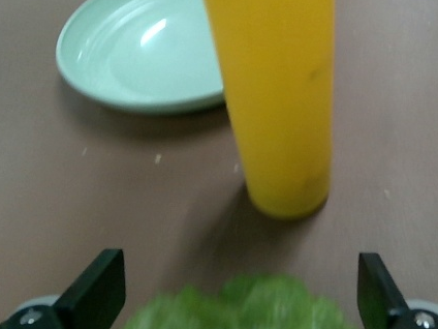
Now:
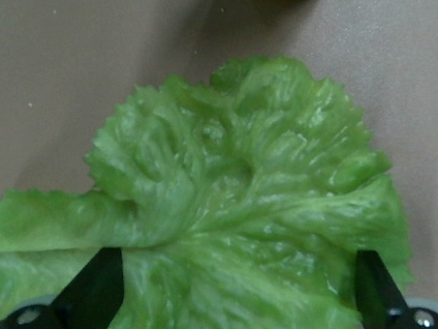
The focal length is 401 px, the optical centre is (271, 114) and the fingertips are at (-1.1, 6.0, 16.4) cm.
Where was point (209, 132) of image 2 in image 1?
out of view
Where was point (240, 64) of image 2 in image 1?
[246, 279]
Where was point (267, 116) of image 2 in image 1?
out of view
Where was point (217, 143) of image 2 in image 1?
out of view
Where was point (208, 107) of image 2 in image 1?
[214, 317]
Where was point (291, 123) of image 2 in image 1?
out of view
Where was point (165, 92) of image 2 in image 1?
[180, 301]
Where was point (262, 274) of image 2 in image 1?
out of view
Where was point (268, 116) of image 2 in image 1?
out of view
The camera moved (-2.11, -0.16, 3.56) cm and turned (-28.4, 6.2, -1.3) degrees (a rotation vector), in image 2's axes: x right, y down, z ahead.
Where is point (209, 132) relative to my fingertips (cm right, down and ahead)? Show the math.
In image 1: out of view, so can't triangulate
Depth by eye ≈ 14.6 cm
Right of the camera = (x - centre x) · depth / focal length = (209 - 271) · 14.6 / 401 = -2.3 cm
Down from the camera = (y - centre y) · depth / focal length = (132 - 114) · 14.6 / 401 = 0.7 cm
From the fingertips = (right, down, depth) - fingertips = (-2.3, 0.7, 14.6) - (-1.1, 6.0, 16.4) = (-1.2, -5.3, -1.8) cm
Between the fingers? no
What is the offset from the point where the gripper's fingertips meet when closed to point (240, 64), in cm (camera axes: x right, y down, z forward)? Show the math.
In image 1: (246, 279)
Lens distortion: small
With the camera's turn undone = (246, 279) rotated by (28.4, -6.2, 1.3) degrees = (203, 71)
Parallax in x = 203 - 240 = -37 px
Pixels from centre = 203 - 271 = -68 px
Depth = (focal length · move right - pixels from centre · move ahead) / parallax = (401 · (-2.11) - (-68) · 3.56) / (-37) = (-846.11 - (-242.08)) / (-37) = -604.03 / (-37) = 16.3 cm
Right of the camera = (x - centre x) · depth / focal length = (240 - 271) · 16.3 / 401 = -1.3 cm
Down from the camera = (y - centre y) · depth / focal length = (64 - 114) · 16.3 / 401 = -2.0 cm
From the fingertips = (right, down, depth) - fingertips = (-1.3, -2.0, 16.3) - (-1.1, 6.0, 16.4) = (-0.2, -8.0, -0.1) cm
Between the fingers? no
